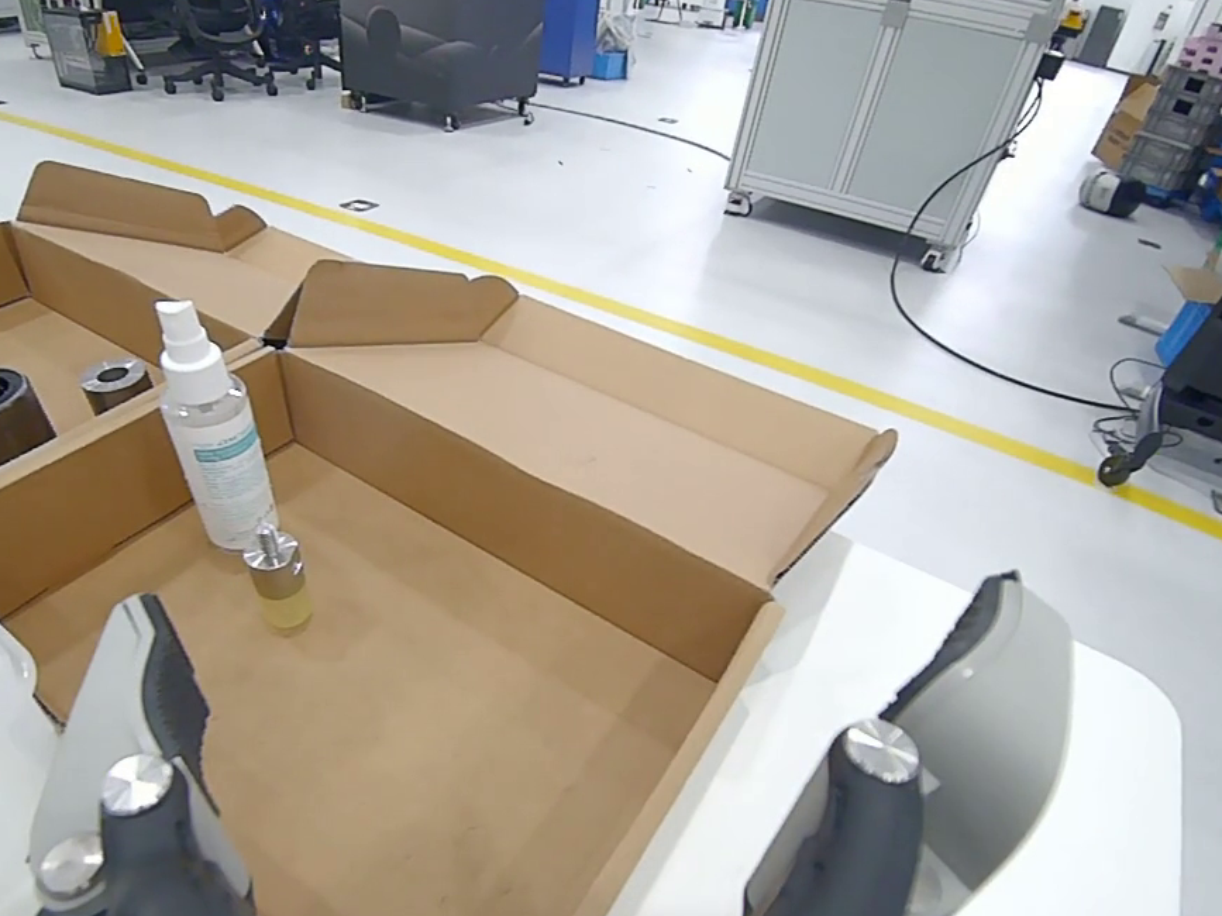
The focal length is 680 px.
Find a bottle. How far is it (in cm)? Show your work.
Location: (207, 416)
Endpoints: (170, 437), (250, 408)
Size in pixels = √((250 - 170)² + (437 - 408)²) = 85 px
Physical size ≈ 3.9 cm
Distance = focal length · physical size / size in pixels = 680 · 3.9 / 85 = 31.2 cm
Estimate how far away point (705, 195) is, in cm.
302.4
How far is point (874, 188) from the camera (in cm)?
254.9
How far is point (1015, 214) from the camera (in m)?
3.251
